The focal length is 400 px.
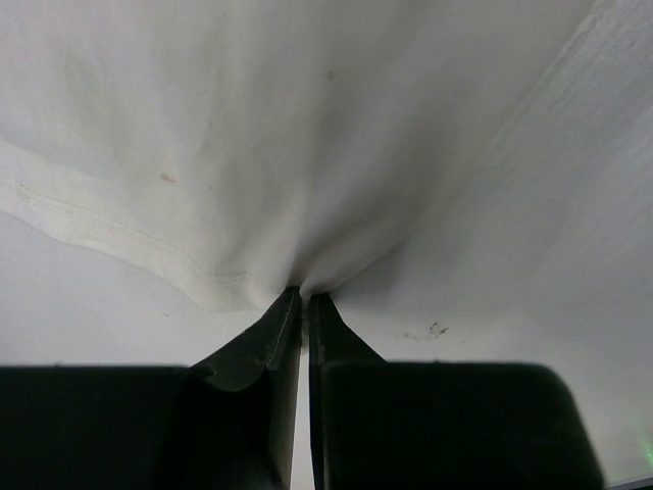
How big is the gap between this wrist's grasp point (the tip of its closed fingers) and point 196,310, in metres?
0.06

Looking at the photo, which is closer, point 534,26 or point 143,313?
point 534,26

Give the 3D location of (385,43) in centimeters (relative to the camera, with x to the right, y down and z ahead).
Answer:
(1.3, -4.3, 8.2)

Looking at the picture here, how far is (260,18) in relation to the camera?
84 mm

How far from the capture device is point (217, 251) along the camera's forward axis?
0.466 feet

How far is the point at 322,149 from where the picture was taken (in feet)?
0.34

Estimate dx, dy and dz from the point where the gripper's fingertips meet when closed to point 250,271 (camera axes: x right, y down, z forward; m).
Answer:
(-0.021, -0.010, -0.004)

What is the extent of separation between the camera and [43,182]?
136mm

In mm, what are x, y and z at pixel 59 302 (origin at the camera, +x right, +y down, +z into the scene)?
(-132, 26, 199)

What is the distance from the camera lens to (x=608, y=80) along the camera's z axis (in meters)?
0.08

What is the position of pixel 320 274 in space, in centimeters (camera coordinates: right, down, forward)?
(0.0, 0.8, 13.7)

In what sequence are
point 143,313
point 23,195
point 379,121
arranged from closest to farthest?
1. point 379,121
2. point 23,195
3. point 143,313

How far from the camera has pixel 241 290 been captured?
0.510ft

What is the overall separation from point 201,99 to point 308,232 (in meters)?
0.05

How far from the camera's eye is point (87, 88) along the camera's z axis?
105 millimetres

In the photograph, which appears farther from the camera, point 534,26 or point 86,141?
point 86,141

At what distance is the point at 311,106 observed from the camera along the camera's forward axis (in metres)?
0.10

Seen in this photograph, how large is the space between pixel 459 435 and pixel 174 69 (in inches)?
3.91

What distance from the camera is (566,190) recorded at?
96 mm

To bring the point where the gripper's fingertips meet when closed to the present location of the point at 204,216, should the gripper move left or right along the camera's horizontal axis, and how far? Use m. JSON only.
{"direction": "left", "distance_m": 0.033}

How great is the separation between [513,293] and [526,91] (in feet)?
0.21

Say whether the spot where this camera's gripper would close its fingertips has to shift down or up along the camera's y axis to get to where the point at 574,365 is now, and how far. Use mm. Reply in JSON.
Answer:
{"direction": "down", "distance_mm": 24}

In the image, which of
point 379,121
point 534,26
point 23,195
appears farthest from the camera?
point 23,195

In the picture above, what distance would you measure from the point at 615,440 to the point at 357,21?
198 millimetres

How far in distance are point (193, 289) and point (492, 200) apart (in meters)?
0.12

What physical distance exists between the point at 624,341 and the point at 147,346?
0.21 metres

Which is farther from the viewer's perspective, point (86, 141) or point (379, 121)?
point (86, 141)
